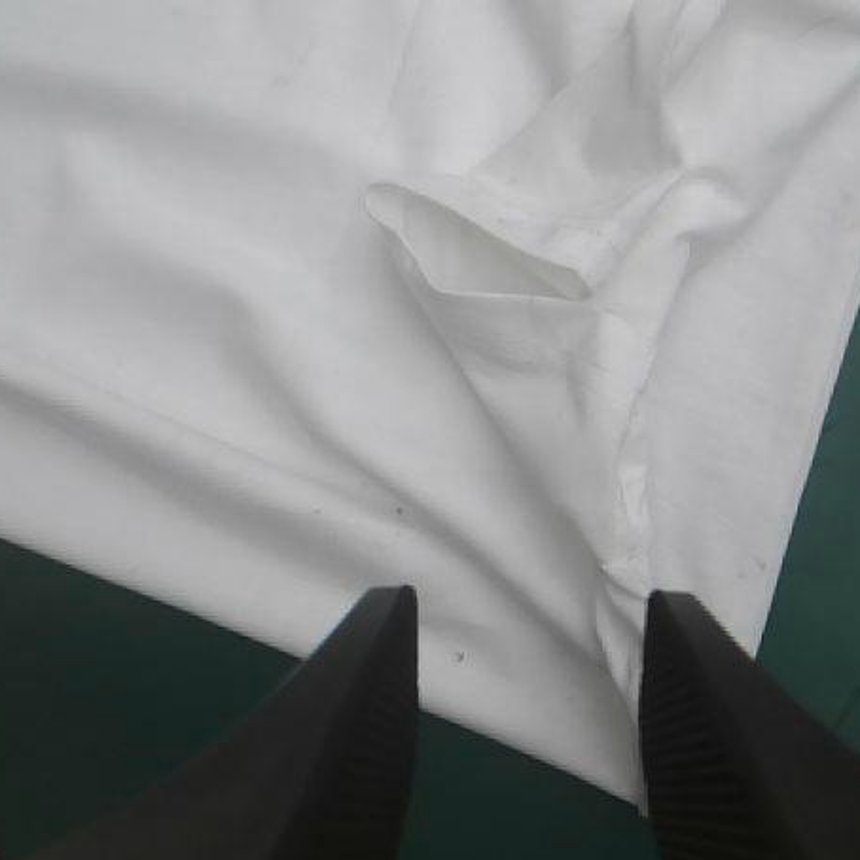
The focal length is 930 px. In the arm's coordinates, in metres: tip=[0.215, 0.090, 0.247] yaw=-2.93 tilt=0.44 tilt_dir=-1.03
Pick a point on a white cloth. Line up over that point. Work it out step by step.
White cloth: pixel (531, 396)
Where the gripper would land: (599, 547)
Offset right in the picture: about -0.022 m
Offset up in the picture: about 0.046 m
Picture right, in the arm's axes = (cos(yaw), sin(yaw)) = (cos(-2.93), sin(-2.93)) = (-0.978, -0.210)
Picture up, in the arm's axes = (-sin(yaw), cos(yaw)) = (0.210, -0.978)
Move = offset right * picture right + offset up * picture up = -0.022 * (-0.978, -0.210) + 0.046 * (0.210, -0.978) = (0.031, -0.040) m
Goal = tip + move = (0.215, 0.090) + (0.031, -0.040) = (0.246, 0.050) m
Distance to move = sqrt(0.031^2 + (-0.040)^2) = 0.051 m
Lined up to begin with (within 0.02 m)? 0.051 >= 0.02, so no
